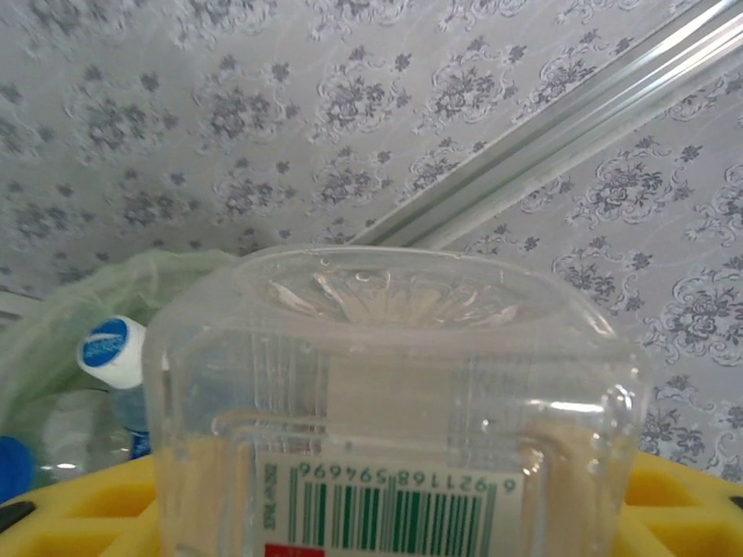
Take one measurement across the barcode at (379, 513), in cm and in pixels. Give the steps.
True span ~ 2.6 cm
Edge pixels: (288, 506), (492, 523)
Apparent span = sqrt((492 - 288)**2 + (523 - 506)**2) = 205 px
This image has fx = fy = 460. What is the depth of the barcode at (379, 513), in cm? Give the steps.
Depth = focal length * true span / apparent span = 460 * 2.6 / 205 = 5.8 cm
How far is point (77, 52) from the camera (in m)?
0.278
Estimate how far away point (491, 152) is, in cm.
40.3
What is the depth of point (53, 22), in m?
0.263
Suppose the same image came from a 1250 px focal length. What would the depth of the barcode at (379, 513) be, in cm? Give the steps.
Depth = focal length * true span / apparent span = 1250 * 2.6 / 205 = 15.9 cm
